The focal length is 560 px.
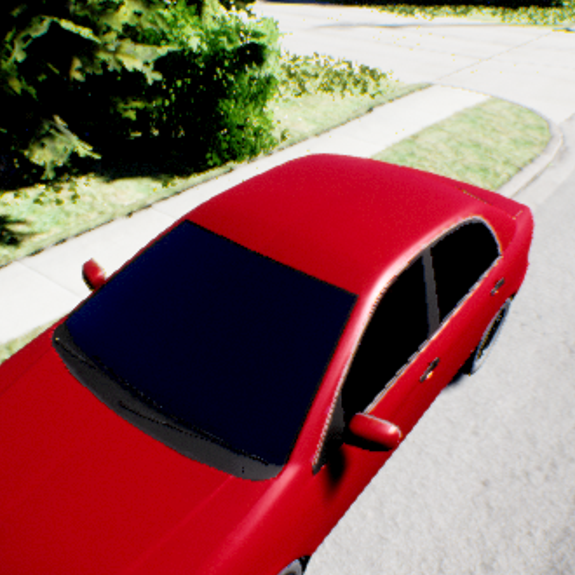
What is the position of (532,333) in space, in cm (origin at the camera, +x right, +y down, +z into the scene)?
(224, 45, 530)

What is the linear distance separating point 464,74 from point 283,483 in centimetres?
1373

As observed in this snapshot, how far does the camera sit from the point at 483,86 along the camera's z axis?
42.3ft

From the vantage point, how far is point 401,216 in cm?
346

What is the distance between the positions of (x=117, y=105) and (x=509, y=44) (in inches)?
562

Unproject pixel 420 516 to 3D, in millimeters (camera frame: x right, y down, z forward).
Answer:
(843, 1478, 3534)

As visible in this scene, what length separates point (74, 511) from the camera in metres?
2.26

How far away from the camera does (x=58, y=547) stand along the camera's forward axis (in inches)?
84.8

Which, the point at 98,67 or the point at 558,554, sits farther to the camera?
the point at 98,67

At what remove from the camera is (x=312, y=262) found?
119 inches

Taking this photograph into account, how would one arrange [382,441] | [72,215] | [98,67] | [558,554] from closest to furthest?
[382,441] → [558,554] → [98,67] → [72,215]

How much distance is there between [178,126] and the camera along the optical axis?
8.78 meters

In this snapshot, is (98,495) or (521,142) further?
(521,142)

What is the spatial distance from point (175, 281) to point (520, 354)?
335cm

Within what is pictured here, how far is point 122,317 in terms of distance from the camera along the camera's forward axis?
3.04 meters

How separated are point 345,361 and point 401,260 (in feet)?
2.39

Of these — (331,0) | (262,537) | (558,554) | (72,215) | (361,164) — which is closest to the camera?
(262,537)

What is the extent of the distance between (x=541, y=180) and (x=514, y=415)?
5.28 metres

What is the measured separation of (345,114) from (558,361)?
7.22m

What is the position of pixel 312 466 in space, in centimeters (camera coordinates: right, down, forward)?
(11, 82, 250)

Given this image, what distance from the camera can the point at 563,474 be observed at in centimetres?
391

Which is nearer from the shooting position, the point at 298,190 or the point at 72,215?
the point at 298,190

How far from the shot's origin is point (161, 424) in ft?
8.50
